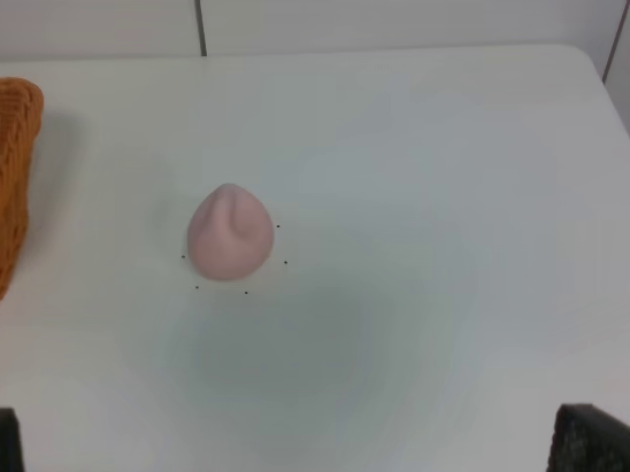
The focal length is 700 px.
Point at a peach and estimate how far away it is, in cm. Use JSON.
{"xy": [229, 232], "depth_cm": 48.8}
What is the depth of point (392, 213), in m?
0.537
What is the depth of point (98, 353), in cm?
45.6
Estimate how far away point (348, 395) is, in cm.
43.3
